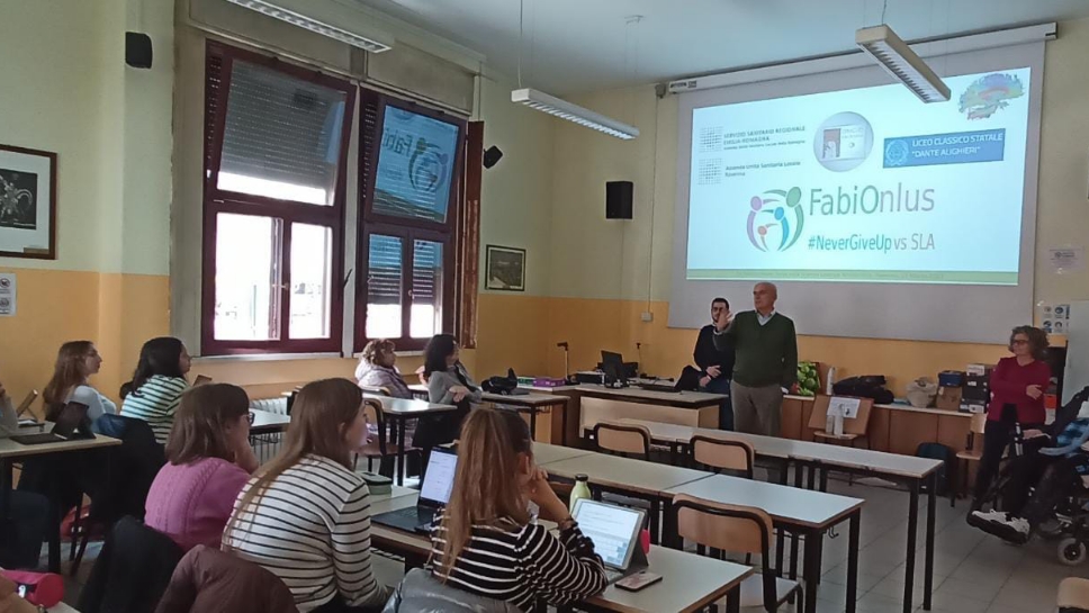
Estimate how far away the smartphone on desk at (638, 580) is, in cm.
235.4
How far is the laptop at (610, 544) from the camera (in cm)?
250.6
